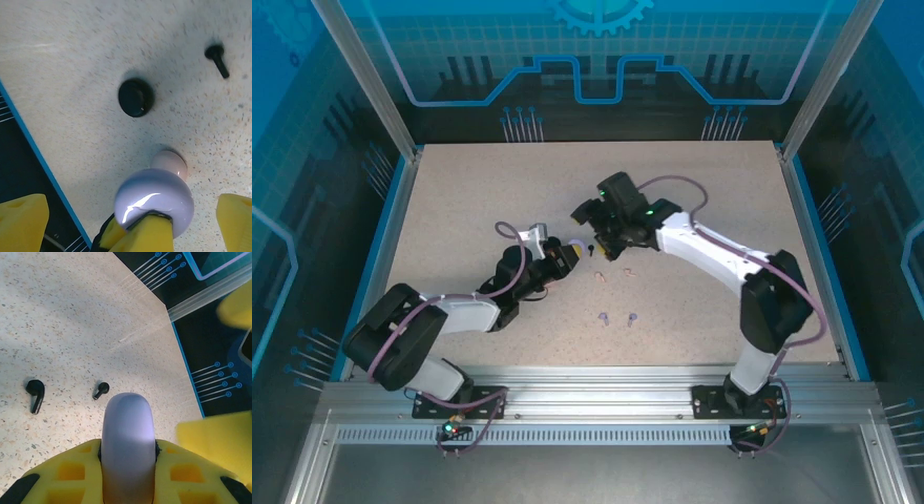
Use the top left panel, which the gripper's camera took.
the pale pink round case seen at [170, 163] lateral position vs fingertips = right: 1.9 inches
the black round case seen at [135, 97] depth along approach from the jaw tips = 6.5 inches
viewer distance to the pale pink round case seen at [170, 163] = 9.6 inches
